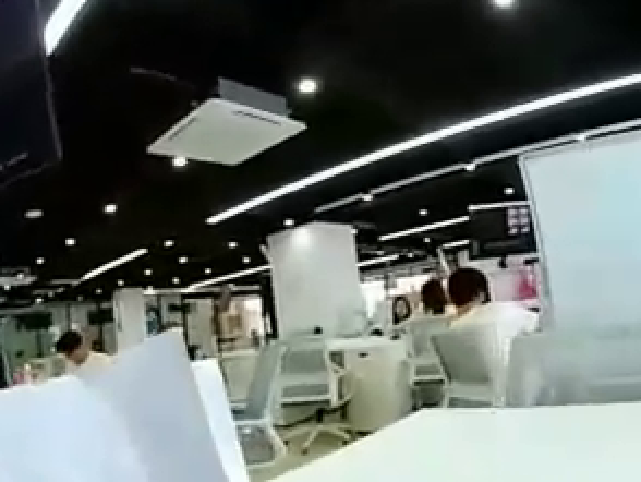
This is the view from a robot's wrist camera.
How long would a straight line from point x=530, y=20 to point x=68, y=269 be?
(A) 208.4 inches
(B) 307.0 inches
A

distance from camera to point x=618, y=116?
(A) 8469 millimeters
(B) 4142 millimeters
B

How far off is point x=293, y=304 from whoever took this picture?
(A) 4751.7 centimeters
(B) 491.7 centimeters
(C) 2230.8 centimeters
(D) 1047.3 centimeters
B

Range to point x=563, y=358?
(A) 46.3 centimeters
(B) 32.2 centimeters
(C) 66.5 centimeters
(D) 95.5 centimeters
D

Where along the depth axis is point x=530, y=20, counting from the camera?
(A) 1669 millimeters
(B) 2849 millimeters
B

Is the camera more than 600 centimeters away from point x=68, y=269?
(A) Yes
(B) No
B

